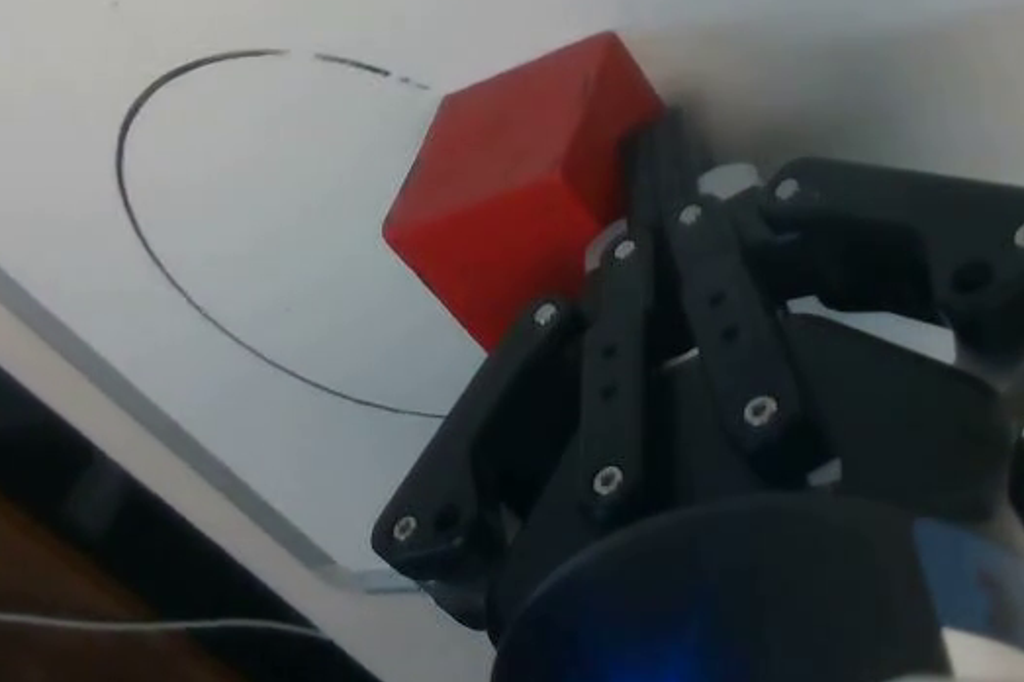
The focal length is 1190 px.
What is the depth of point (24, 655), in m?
0.87
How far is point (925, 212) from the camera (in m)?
0.17
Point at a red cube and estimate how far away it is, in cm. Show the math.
Location: (512, 187)
Opposite edges: (448, 309), (599, 34)
Size in pixels = sqrt((599 - 448)**2 + (309 - 34)**2) = 314 px
True size ~ 6.8 cm
Distance = focal length * true size / size in pixels = 1190 * 6.8 / 314 = 25.8 cm
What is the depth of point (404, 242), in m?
0.25
